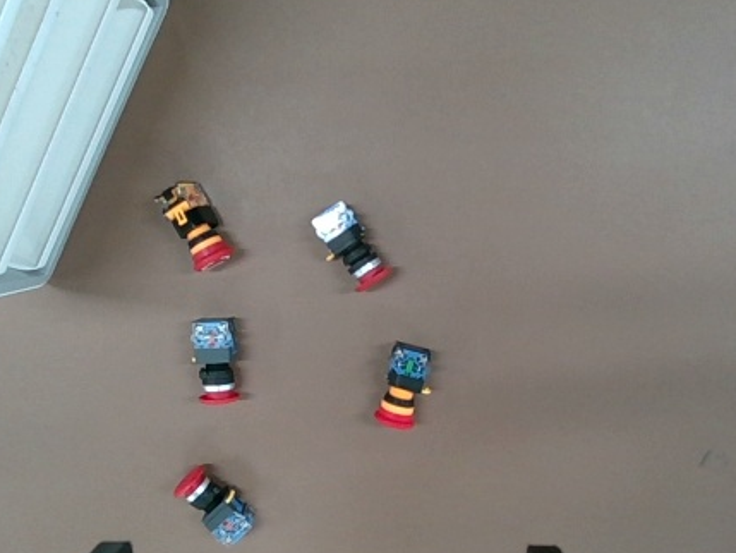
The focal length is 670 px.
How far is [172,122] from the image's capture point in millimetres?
606

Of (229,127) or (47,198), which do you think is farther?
(229,127)

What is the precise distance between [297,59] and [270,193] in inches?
4.65

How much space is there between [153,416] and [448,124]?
39.0 cm

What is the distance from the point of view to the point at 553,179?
0.604 meters

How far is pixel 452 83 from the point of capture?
1.959 ft

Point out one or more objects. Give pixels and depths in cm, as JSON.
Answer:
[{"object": "red pushbuttons", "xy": [217, 364], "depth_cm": 60.7}]

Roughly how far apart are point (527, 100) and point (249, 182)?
257mm

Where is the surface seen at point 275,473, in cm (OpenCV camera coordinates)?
(-9.1, 19.3, 63.9)

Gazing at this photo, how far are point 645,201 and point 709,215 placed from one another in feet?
0.196

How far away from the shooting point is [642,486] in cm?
63.1

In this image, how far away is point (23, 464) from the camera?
64.4 centimetres

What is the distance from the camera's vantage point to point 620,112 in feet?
1.956

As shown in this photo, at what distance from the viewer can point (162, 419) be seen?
636 millimetres

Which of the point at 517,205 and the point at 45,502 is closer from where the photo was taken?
the point at 517,205

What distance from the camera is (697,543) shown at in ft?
2.088

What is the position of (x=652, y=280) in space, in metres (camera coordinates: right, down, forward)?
(0.262, 0.004, 0.611)
